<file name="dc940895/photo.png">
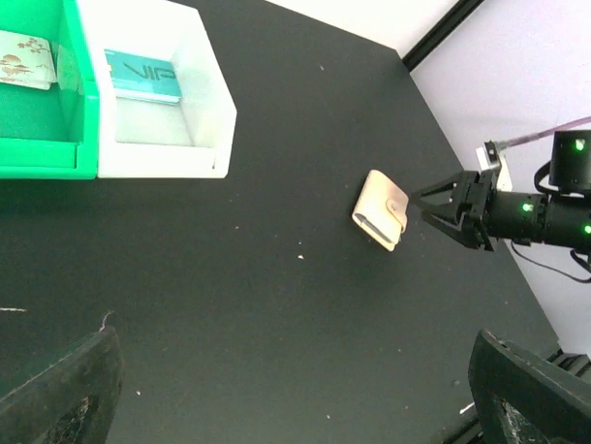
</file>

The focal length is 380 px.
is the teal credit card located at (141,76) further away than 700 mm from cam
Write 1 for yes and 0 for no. 0
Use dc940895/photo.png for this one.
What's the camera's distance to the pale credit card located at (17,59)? 336 mm.
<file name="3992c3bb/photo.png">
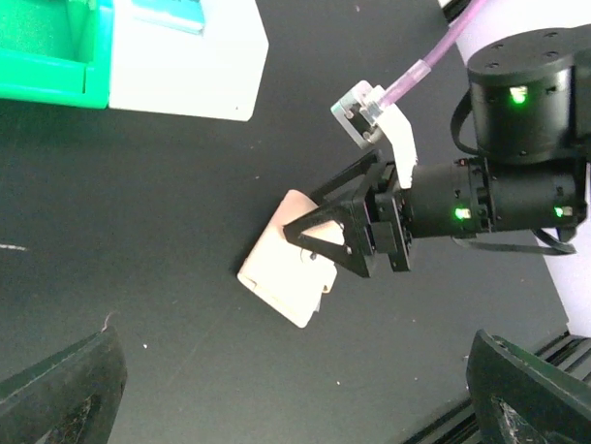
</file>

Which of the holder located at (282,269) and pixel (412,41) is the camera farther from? Pixel (412,41).
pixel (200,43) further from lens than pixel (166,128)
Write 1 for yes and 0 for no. 1
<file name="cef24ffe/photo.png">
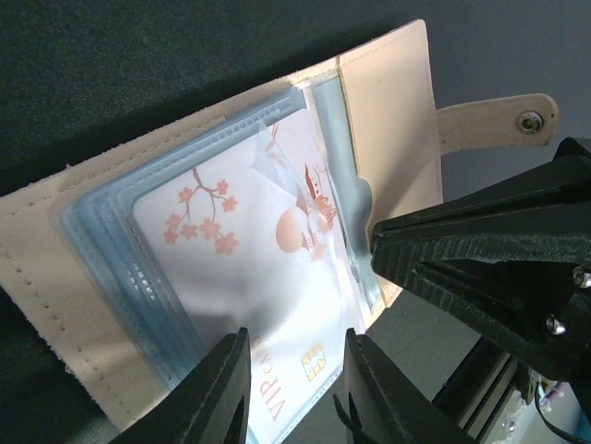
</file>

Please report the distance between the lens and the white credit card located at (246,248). 101 mm.
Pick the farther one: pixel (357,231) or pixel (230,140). Pixel (357,231).
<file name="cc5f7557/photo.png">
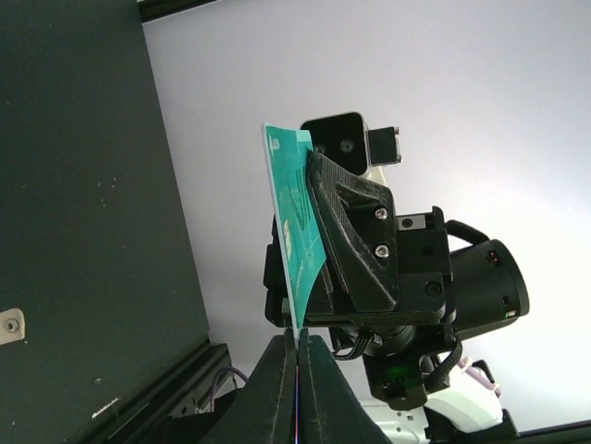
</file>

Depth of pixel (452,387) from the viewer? 388 mm.
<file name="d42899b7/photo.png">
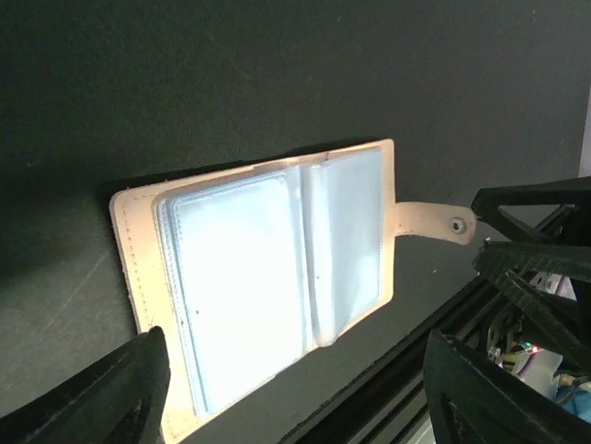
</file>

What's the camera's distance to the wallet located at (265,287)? 172 mm.
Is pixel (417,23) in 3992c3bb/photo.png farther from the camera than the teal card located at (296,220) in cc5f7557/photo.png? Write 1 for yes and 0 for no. 1
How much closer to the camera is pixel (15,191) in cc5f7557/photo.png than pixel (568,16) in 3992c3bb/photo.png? 350 mm.
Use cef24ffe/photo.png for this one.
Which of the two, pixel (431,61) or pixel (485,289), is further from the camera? Pixel (431,61).
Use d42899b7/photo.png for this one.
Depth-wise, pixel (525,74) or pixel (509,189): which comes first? Pixel (509,189).
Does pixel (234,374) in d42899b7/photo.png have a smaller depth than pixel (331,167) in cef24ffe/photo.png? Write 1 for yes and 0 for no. 0
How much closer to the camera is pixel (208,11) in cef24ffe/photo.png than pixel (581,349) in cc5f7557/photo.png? 630 mm.
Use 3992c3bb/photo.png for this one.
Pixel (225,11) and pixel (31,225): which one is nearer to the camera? Pixel (31,225).
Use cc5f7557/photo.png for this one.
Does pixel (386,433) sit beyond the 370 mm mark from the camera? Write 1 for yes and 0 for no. 1
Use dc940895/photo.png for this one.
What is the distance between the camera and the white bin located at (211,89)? 374 mm.
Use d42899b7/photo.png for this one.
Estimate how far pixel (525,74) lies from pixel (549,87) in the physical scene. 77 mm.
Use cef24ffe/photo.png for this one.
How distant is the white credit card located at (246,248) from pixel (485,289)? 100 mm.
